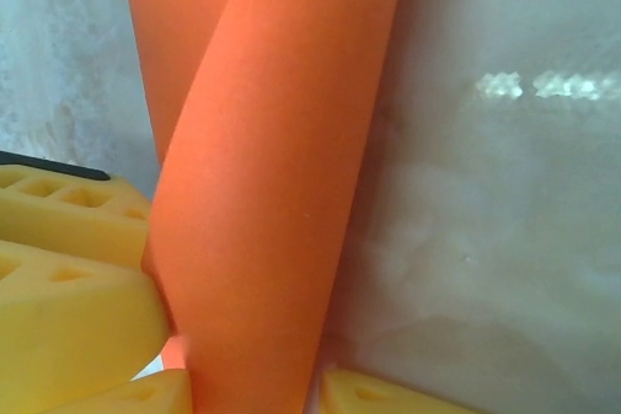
Question: how far do my fingers have to go to hit the rolled paper at (x=266, y=181), each way
I need it in cm. Positive means left and up and forward.
Answer: (-0.1, +4.4, -0.1)

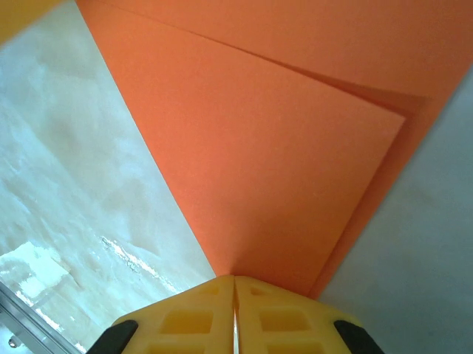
Question: how far do my fingers have to go to hit the paper at (x=281, y=148), each way
I need it in cm. Positive means left and up and forward.
Answer: (-0.9, +5.0, -0.6)

